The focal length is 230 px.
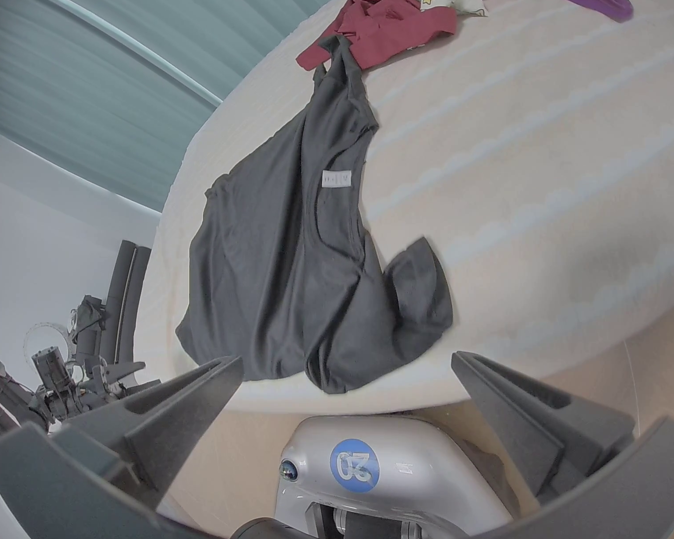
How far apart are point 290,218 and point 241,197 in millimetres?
185

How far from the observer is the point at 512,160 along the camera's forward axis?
5.63 inches

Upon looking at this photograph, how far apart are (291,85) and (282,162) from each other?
31.5 centimetres

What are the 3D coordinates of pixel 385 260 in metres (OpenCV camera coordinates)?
(0.042, -0.008, 0.195)

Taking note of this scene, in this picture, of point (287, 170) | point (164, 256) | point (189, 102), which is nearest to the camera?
point (287, 170)

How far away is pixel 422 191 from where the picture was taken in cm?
18.9

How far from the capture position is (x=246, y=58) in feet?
3.47

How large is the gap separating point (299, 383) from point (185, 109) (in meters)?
1.99

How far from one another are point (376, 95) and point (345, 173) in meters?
0.14

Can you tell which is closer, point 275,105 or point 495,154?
point 495,154

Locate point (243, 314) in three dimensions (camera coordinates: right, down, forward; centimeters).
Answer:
(-12.0, 6.0, 28.5)

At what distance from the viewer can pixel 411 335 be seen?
0.15 metres

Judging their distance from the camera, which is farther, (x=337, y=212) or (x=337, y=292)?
(x=337, y=212)

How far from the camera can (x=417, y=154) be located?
20.0 centimetres

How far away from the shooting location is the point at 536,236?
0.13m

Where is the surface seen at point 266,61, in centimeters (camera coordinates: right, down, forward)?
(-33.0, -93.9, 77.1)

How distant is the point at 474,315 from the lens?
0.14 metres

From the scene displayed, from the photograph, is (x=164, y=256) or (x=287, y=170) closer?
(x=287, y=170)

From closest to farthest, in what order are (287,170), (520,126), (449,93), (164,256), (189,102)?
(520,126) → (449,93) → (287,170) → (164,256) → (189,102)

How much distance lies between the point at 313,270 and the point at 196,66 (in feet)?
5.85

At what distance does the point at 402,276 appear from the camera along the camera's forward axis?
165mm

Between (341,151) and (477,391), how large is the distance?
26.8 centimetres

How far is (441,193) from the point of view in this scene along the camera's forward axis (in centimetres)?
17.7
